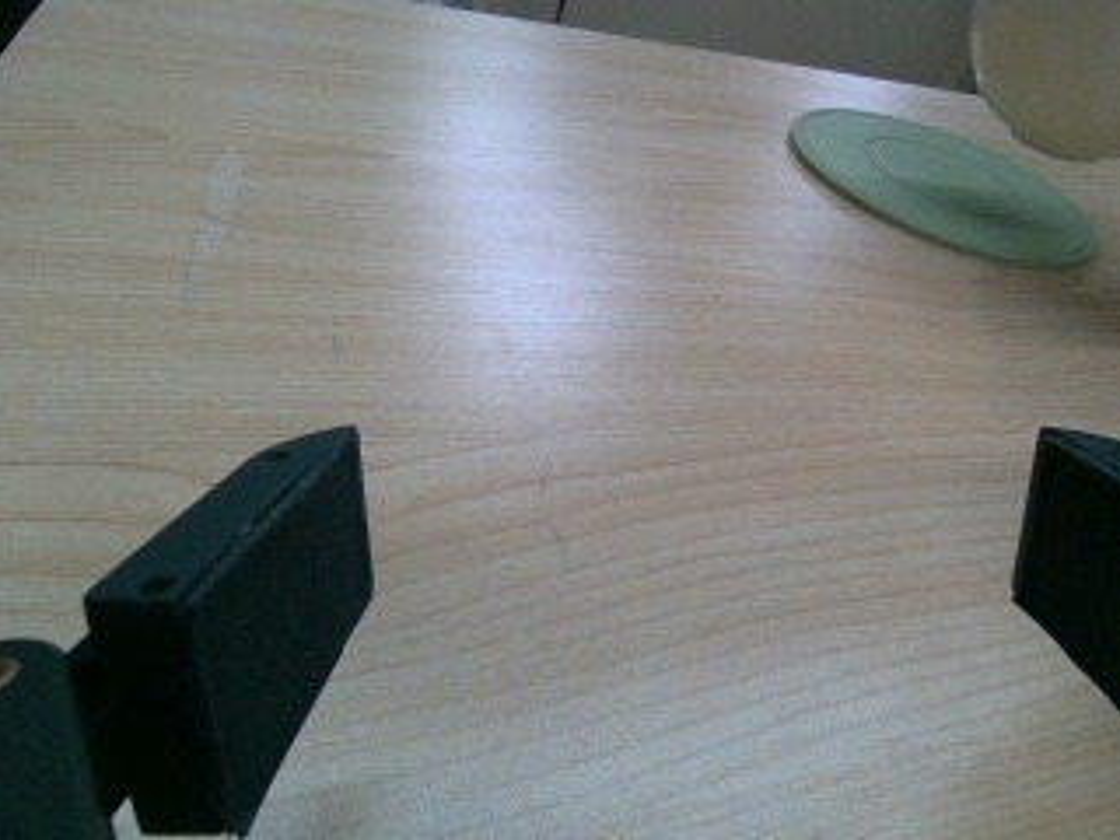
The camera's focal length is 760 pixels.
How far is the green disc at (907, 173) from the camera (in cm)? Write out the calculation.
Actual span ≈ 15.3 cm
Edges: (797, 129), (1092, 247)
Span in pixels = √((1092 - 797)² + (247 - 129)²) = 318 px
Distance = focal length · actual span / span in pixels = 760 · 15.3 / 318 = 36.6 cm
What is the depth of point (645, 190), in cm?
29.9
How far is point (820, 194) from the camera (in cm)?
33.9
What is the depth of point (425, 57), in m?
0.35
